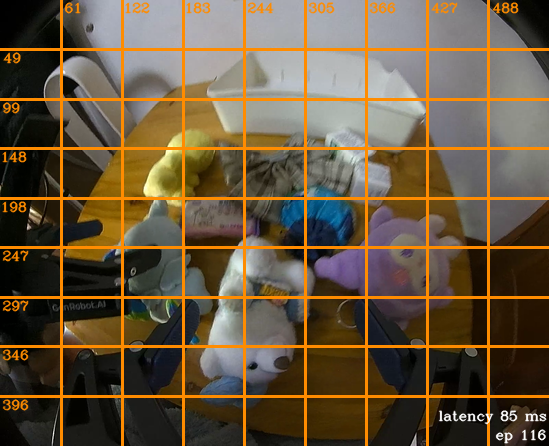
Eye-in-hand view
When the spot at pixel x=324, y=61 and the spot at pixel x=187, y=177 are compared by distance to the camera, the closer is the spot at pixel x=187, y=177.
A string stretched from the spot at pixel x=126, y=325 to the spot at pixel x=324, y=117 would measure 40.3 cm.
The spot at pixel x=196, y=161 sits 26.4 cm from the camera.
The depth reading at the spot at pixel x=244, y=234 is 22.9 cm.
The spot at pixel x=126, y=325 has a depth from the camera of 20.2 cm.
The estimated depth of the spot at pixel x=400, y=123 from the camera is 25.2 cm.
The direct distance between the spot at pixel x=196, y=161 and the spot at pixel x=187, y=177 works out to 2.5 cm.
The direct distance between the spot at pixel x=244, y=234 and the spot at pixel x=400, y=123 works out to 28.3 cm.
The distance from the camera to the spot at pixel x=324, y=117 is 28.1 cm.
